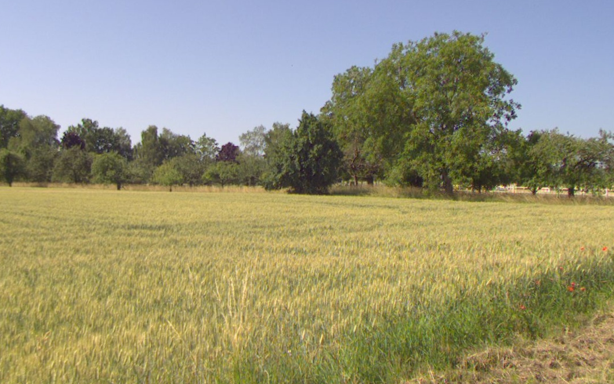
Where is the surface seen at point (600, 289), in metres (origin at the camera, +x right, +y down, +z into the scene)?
(3.94, 1.27, 8.53)

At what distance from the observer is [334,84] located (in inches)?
2850

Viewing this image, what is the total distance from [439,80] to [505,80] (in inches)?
351

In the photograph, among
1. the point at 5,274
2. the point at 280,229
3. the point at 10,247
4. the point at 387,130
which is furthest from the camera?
the point at 387,130

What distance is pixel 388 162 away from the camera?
5420cm

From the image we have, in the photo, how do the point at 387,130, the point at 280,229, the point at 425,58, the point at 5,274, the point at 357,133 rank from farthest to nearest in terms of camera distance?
the point at 357,133 > the point at 387,130 > the point at 425,58 > the point at 280,229 > the point at 5,274

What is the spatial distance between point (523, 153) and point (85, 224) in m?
39.7

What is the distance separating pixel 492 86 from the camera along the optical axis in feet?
168

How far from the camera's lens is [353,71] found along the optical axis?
69024 mm

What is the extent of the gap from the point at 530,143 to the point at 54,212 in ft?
128

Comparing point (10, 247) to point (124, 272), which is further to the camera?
point (10, 247)

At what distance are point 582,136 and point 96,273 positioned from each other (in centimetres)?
4770

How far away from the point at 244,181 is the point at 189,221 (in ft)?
195

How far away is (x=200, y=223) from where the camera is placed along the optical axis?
19032mm

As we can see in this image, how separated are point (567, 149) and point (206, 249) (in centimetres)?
4233

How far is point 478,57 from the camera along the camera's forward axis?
5072 cm

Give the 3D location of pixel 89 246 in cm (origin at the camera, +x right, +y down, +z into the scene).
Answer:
(-421, 102, 1072)

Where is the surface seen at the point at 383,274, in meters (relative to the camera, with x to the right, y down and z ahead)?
(0.91, 0.96, 7.29)

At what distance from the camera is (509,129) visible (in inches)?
1987

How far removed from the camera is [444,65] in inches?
2228

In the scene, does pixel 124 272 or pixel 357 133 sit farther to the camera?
pixel 357 133

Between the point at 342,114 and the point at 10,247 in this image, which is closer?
the point at 10,247

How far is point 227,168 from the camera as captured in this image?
73493mm
